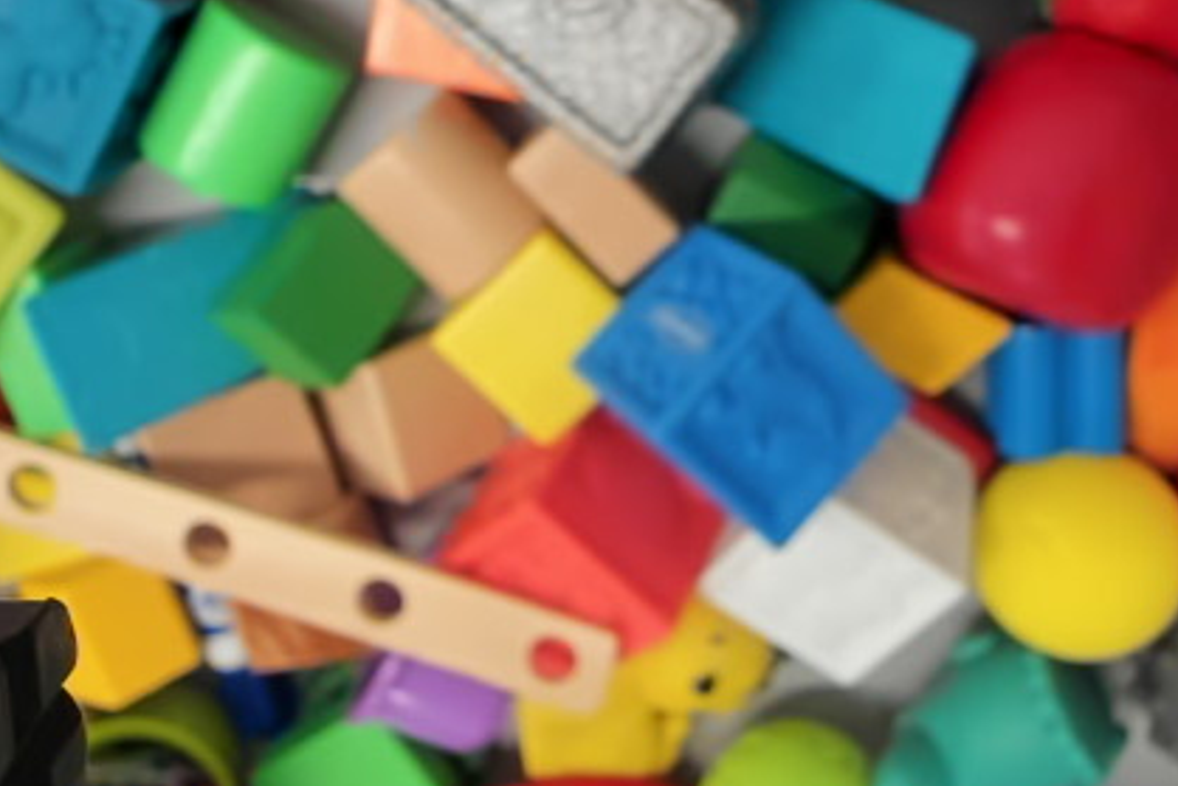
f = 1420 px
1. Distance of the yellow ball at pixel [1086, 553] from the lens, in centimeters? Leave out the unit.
39.2
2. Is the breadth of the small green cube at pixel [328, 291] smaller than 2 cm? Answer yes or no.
no
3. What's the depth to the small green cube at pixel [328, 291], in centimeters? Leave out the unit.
38.6
